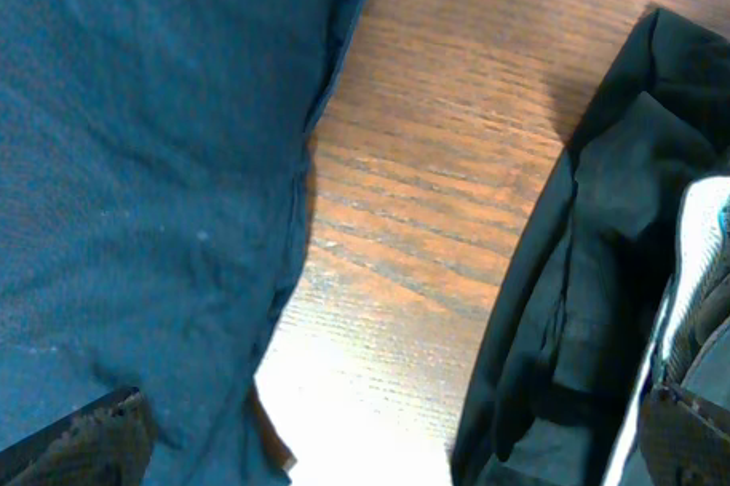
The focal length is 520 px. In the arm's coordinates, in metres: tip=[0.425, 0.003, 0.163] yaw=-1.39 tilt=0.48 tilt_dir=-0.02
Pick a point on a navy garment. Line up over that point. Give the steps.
Navy garment: at (112, 69)
Going straight down, the gripper lands at: (361, 297)
Offset right in the image ≈ -0.094 m
Offset up in the image ≈ 0.091 m
Image right, in the arm's axes = (cos(yaw), sin(yaw)) = (cos(-1.39), sin(-1.39)) = (0.180, -0.984)
Image up, in the arm's axes = (-sin(yaw), cos(yaw)) = (0.984, 0.180)
Move = offset right · image right + offset up · image up = -0.094 · (0.180, -0.984) + 0.091 · (0.984, 0.180) = (0.073, 0.109) m
Target = tip + move = (0.425, 0.003) + (0.073, 0.109) = (0.498, 0.112) m
Distance to move = √(0.073² + 0.109²) = 0.131 m
Lined up before moving (within 0.02 m)? 0.131 ≥ 0.02, so no
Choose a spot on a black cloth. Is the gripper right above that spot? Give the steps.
Black cloth: at (687, 85)
Going straight down, the gripper lands at: (361, 297)
Offset right in the image ≈ 0.171 m
Offset up in the image ≈ 0.114 m
Image right, in the arm's axes = (cos(yaw), sin(yaw)) = (cos(-1.39), sin(-1.39)) = (0.180, -0.984)
Image up, in the arm's axes = (-sin(yaw), cos(yaw)) = (0.984, 0.180)
Move = offset right · image right + offset up · image up = 0.171 · (0.180, -0.984) + 0.114 · (0.984, 0.180) = (0.143, -0.148) m
Target = tip + move = (0.425, 0.003) + (0.143, -0.148) = (0.568, -0.145) m
Distance to move = √(0.143² + (-0.148)²) = 0.206 m
Lined up (within 0.02 m)? 0.206 ≥ 0.02, so no
